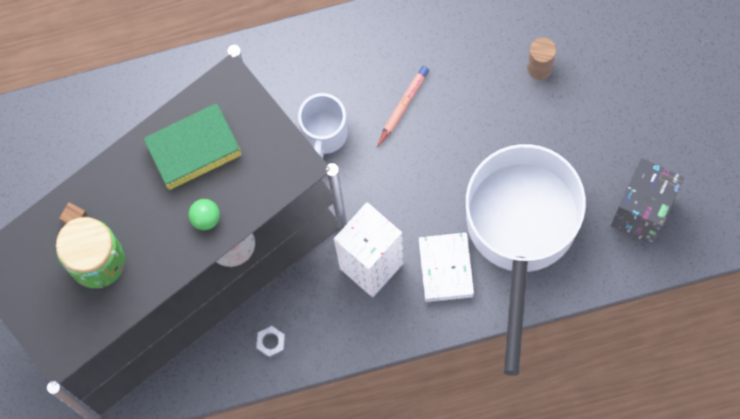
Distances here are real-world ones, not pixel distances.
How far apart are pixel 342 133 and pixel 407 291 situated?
250 millimetres

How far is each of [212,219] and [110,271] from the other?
14.7 cm

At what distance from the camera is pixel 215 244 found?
254.9 cm

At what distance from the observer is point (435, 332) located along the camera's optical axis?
2.858m

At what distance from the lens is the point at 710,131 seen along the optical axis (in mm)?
2915

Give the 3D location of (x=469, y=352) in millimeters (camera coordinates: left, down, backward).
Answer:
(-188, 271, -3730)

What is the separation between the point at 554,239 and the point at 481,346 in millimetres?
881

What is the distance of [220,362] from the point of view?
2856 mm

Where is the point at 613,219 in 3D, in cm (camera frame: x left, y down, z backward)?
(-35.4, 1.5, -284.2)

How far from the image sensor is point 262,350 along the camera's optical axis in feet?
9.311

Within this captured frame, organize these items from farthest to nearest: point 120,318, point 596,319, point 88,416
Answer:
1. point 596,319
2. point 88,416
3. point 120,318

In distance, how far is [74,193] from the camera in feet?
8.430

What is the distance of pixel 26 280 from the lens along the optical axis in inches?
100.19

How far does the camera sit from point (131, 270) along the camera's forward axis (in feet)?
8.347

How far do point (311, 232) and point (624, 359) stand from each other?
1036 mm

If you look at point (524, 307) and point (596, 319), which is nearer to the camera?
point (524, 307)
